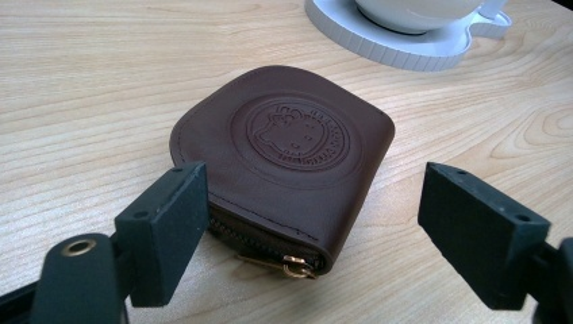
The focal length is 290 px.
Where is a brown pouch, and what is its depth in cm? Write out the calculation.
Pixel: (287, 165)
Edge pixels: (180, 120), (362, 206)
Apparent span = sqrt((362 - 180)^2 + (206 - 120)^2) = 201 px
True span: about 8.6 cm
Distance = focal length * true span / apparent span = 290 * 8.6 / 201 = 12.4 cm
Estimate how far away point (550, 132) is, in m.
0.23
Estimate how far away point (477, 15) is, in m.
0.34
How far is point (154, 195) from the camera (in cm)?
7.3
